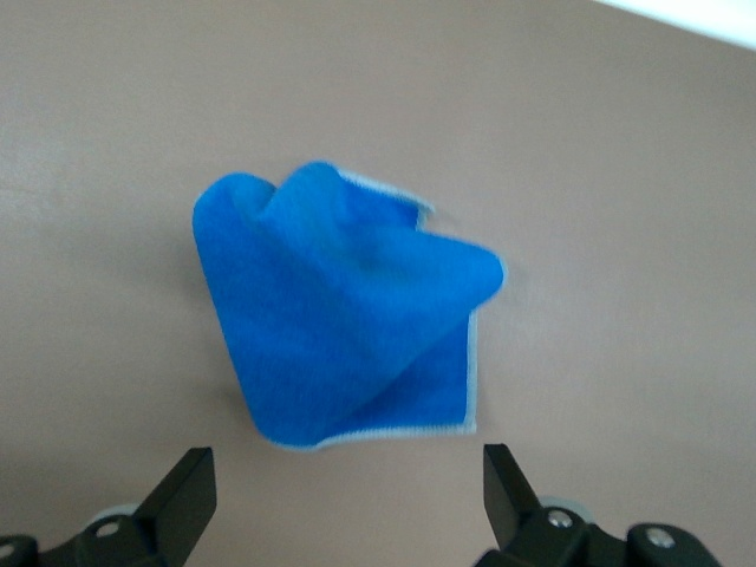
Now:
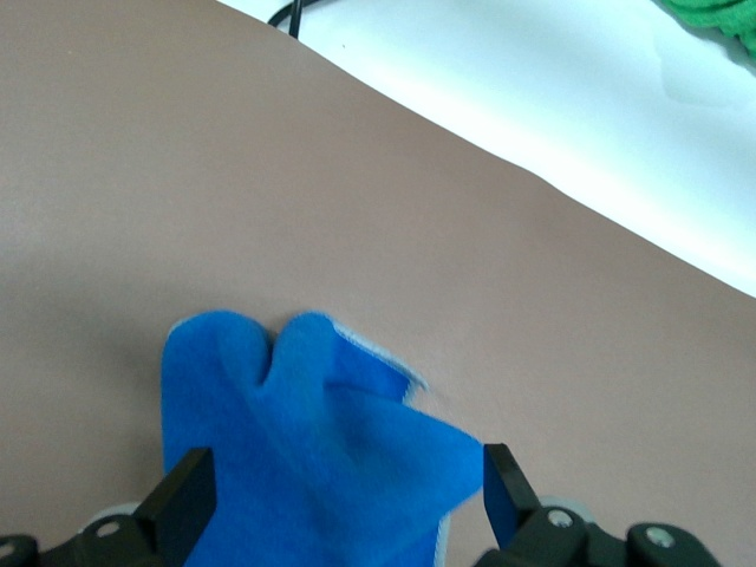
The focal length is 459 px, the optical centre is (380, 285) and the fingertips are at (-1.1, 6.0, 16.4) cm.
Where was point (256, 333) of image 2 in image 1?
[262, 184]
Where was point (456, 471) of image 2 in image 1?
[467, 275]
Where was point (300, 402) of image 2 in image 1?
[303, 223]
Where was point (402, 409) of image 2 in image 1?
[412, 233]
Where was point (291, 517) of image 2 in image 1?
[327, 335]
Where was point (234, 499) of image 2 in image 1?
[279, 330]
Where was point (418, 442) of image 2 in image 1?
[428, 255]
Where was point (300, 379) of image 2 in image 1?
[301, 206]
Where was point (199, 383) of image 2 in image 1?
[227, 241]
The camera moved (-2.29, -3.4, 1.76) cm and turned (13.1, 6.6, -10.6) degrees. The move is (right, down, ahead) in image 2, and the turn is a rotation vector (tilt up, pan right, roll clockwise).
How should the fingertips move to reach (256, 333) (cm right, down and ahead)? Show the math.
Match in image 1: (262, 184)
Lens distortion: small
Without the rotation = (262, 184) rotated by (-13.1, -6.6, 10.6) degrees = (220, 264)
Shift in y = 264 − 333 = -69 px
Pixels from centre = 264 − 285 = -21 px
Depth = (focal length × move down − pixels from centre × move ahead) / shift = (459 × (-3.4) − (-21) × 1.76) / (-69) = (-1560.6 − (-36.96)) / (-69) = -1523.64 / (-69) = 22.1 cm
Right of the camera = (x − centre x) × depth / focal length = (256 − 380) × 22.1 / 459 = -6.0 cm
Down from the camera = (y − centre y) × depth / focal length = (333 − 285) × 22.1 / 459 = 2.3 cm
Offset = (right, down, depth) − fingertips = (-6.0, 2.3, 22.1) − (-1.1, 6.0, 16.4) = (-4.9, -3.7, 5.7) cm
Between the fingers? no
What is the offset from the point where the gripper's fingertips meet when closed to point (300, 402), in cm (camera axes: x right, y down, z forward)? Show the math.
Match in image 1: (303, 223)
Lens distortion: small
Without the rotation = (303, 223) rotated by (-13.1, -6.6, 10.6) degrees = (252, 309)
Shift in y = 309 − 402 = -93 px
Pixels from centre = 309 − 285 = 24 px
Depth = (focal length × move down − pixels from centre × move ahead) / shift = (459 × (-3.4) − 24 × 1.76) / (-93) = (-1560.6 − 42.24) / (-93) = -1602.84 / (-93) = 17.2 cm
Right of the camera = (x − centre x) × depth / focal length = (300 − 380) × 17.2 / 459 = -3.0 cm
Down from the camera = (y − centre y) × depth / focal length = (402 − 285) × 17.2 / 459 = 4.4 cm
Offset = (right, down, depth) − fingertips = (-3.0, 4.4, 17.2) − (-1.1, 6.0, 16.4) = (-1.9, -1.6, 0.8) cm
Between the fingers? maybe
